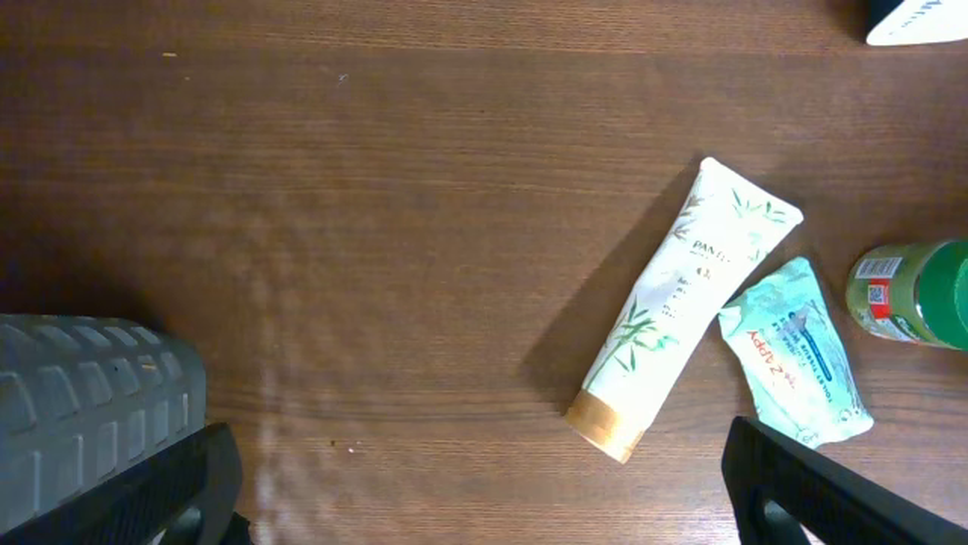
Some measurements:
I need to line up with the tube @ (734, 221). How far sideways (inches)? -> It's 6.6 inches to the right.
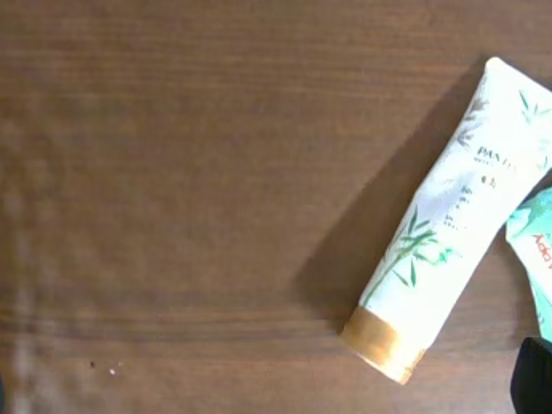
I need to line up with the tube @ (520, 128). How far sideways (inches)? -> It's 6.5 inches to the right.
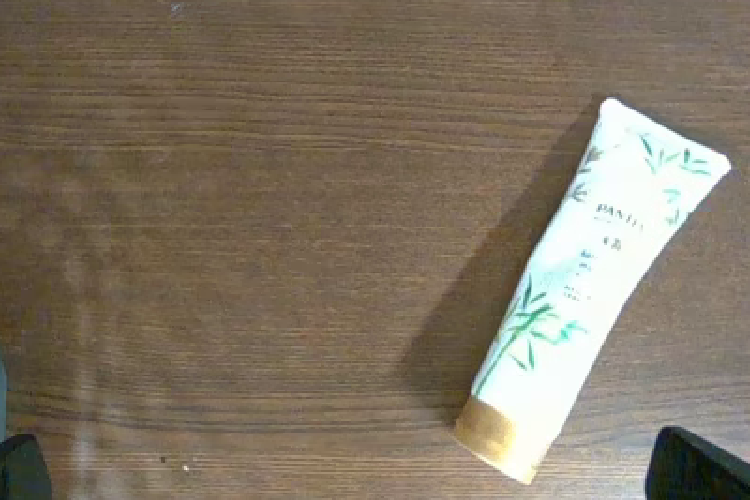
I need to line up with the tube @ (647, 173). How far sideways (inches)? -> It's 6.4 inches to the right.
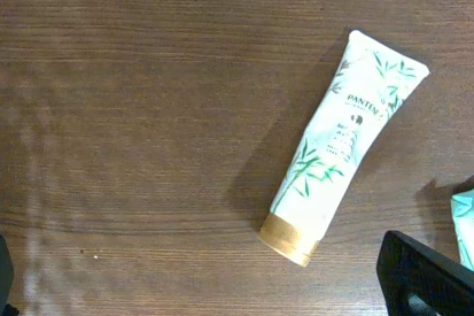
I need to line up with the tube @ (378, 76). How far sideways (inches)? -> It's 6.4 inches to the right.
